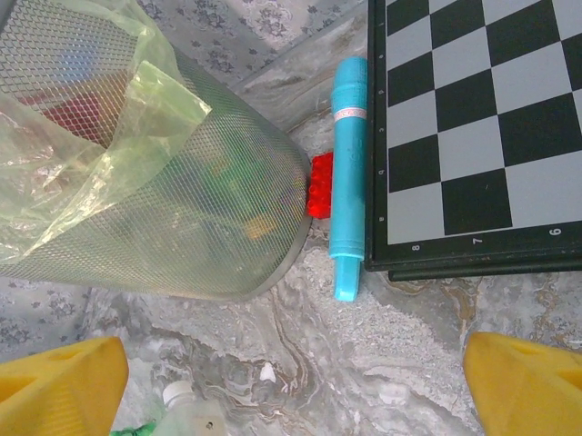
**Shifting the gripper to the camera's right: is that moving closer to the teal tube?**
yes

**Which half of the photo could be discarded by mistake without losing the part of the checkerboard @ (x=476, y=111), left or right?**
left

